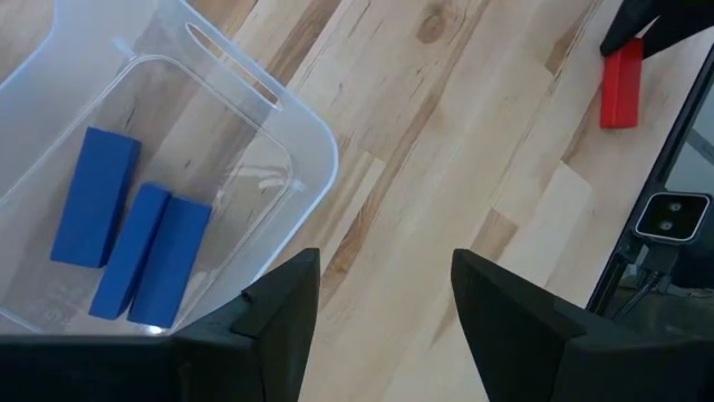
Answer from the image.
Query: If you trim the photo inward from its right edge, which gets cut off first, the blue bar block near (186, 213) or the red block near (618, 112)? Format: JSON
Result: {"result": "the red block"}
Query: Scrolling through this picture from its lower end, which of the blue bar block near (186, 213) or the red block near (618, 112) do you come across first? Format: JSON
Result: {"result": "the blue bar block"}
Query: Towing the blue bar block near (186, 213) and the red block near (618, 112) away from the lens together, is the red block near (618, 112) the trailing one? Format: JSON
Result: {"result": "no"}
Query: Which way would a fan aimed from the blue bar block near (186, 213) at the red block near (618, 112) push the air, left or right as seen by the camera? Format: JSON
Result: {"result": "right"}
